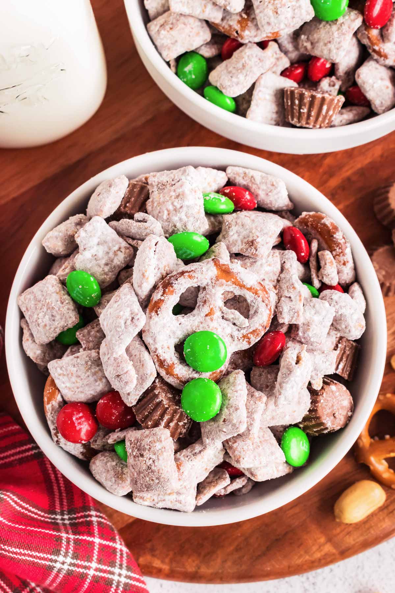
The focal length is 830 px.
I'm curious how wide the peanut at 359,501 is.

1.4 centimetres

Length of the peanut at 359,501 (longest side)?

2.3 centimetres

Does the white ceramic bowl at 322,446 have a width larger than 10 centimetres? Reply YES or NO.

YES

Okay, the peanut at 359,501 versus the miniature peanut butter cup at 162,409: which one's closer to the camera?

the miniature peanut butter cup

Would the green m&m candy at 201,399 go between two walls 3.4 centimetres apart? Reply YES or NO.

YES

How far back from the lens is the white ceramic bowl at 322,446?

31.6 centimetres

